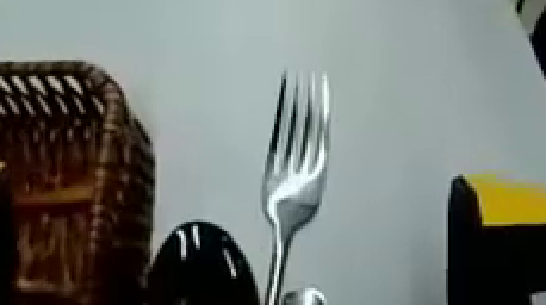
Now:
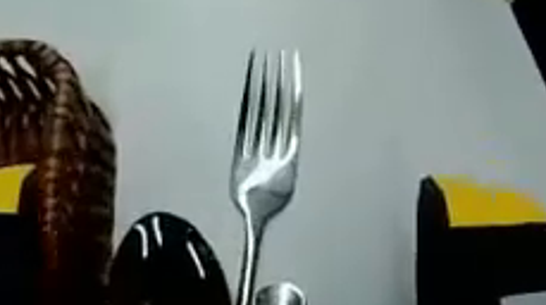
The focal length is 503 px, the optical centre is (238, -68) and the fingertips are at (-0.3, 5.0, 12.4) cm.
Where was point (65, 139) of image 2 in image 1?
[112, 152]
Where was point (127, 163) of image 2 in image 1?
[166, 176]
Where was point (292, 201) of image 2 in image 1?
[319, 212]
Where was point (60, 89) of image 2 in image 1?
[109, 108]
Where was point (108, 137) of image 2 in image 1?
[148, 151]
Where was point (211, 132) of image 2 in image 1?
[246, 148]
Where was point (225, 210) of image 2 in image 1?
[257, 220]
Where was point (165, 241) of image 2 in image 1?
[203, 245]
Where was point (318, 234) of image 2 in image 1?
[343, 248]
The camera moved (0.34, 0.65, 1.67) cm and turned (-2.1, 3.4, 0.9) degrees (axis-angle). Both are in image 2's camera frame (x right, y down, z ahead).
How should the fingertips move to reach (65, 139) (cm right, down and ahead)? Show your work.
Match in image 1: (112, 152)
Lens distortion: too large to triangulate
Estimated depth ≈ 15.3 cm
Right of the camera ≈ -5.8 cm
Down from the camera ≈ 7.0 cm
Offset = (right, down, depth) − fingertips = (-5.8, 7.0, 15.3) − (-0.3, 5.0, 12.4) = (-5.5, 2.0, 2.9) cm
Between the fingers? no
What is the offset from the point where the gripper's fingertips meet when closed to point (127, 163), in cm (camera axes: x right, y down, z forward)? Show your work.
Match in image 1: (166, 176)
Lens distortion: too large to triangulate
Estimated depth ≈ 19.6 cm
Right of the camera ≈ -4.7 cm
Down from the camera ≈ 9.9 cm
Offset = (right, down, depth) − fingertips = (-4.7, 9.9, 19.6) − (-0.3, 5.0, 12.4) = (-4.4, 4.9, 7.2) cm
Between the fingers? no
